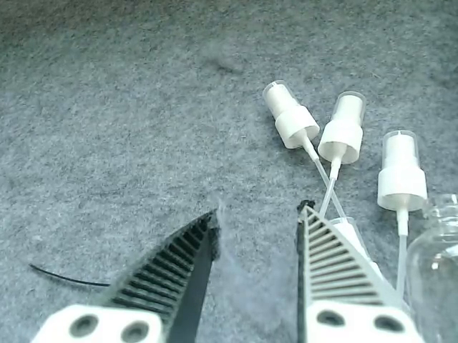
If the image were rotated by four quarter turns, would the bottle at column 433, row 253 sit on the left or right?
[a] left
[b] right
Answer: b
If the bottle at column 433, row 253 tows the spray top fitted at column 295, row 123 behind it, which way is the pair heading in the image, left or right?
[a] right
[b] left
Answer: a
